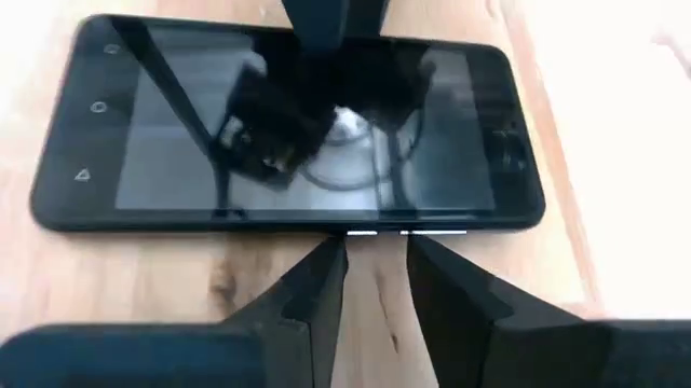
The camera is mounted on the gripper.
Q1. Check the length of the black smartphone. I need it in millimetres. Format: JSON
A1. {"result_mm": 154}

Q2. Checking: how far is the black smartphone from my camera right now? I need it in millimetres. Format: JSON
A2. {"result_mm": 110}

